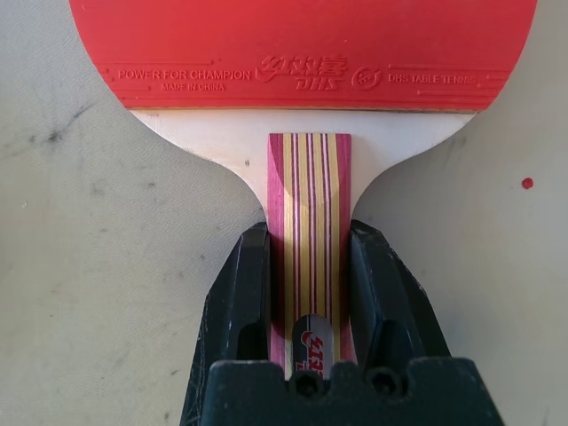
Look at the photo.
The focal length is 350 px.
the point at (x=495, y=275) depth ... 0.113 meters
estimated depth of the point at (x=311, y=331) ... 0.101 meters
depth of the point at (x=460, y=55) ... 0.094 meters
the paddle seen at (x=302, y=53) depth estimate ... 0.093 meters
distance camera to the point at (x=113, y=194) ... 0.109 meters
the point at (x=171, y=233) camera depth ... 0.110 meters
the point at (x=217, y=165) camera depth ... 0.111 meters
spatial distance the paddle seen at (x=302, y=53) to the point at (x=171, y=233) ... 0.066 meters
